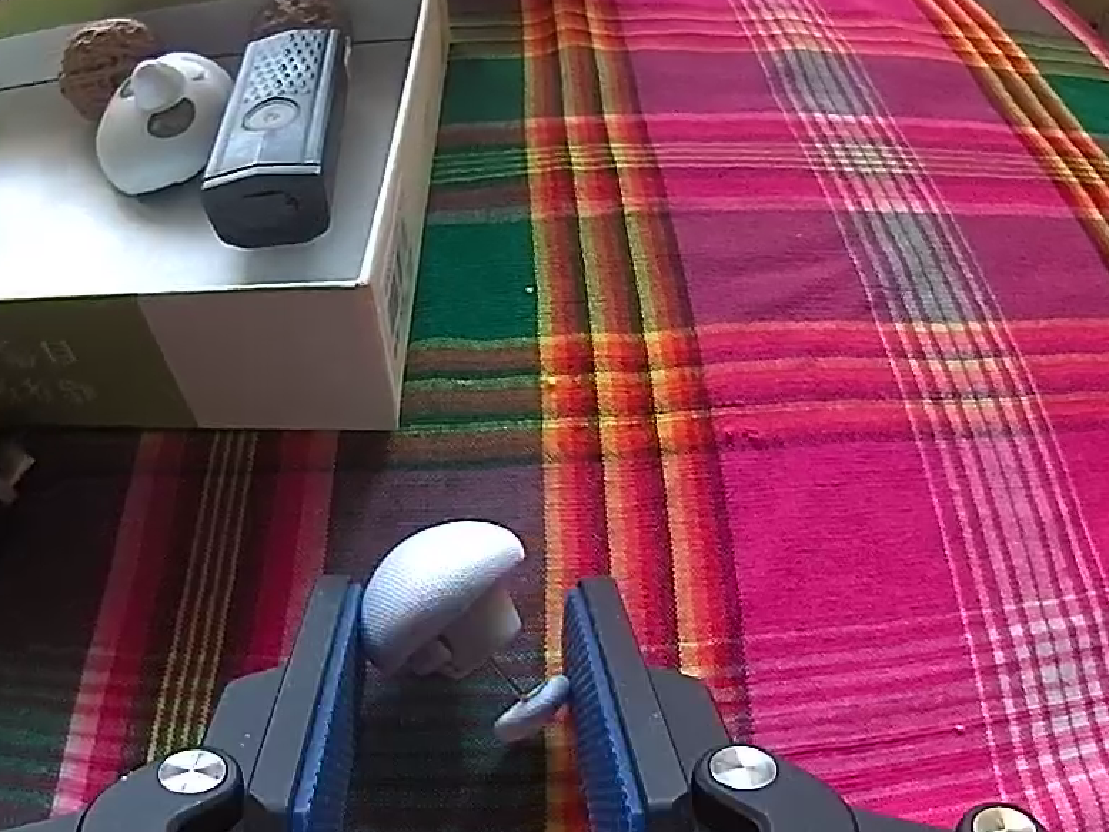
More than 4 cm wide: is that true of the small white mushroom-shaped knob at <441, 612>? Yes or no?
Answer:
no
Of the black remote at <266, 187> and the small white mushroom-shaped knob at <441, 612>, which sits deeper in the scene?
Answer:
the black remote
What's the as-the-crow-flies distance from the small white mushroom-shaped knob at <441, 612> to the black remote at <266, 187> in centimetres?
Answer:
10.3 cm
